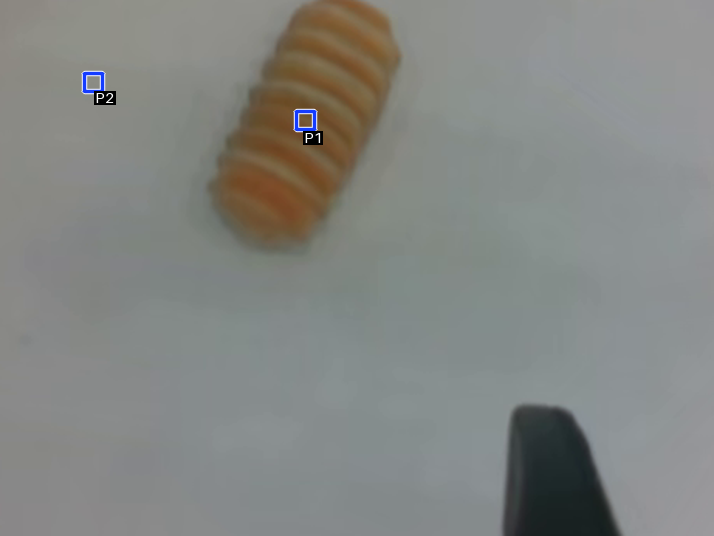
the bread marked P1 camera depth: 0.458 m
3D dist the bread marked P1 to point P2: 0.129 m
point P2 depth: 0.505 m
